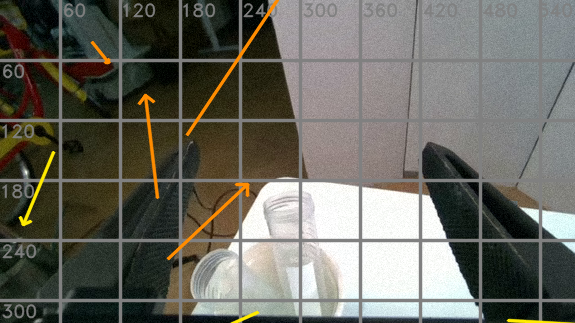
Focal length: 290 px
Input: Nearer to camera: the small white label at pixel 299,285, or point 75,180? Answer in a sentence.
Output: The closer one is the small white label at pixel 299,285.
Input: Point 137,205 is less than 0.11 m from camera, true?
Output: yes
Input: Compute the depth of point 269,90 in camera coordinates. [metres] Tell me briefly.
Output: Roughly 2.19 m.
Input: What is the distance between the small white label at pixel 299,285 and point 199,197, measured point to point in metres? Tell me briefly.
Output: Roughly 1.44 m in a straight line.
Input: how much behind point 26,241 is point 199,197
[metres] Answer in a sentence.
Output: Point 199,197 sits 0.46 m further back.
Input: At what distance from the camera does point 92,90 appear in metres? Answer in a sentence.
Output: That's 2.80 m.
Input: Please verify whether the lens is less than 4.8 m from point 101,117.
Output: yes
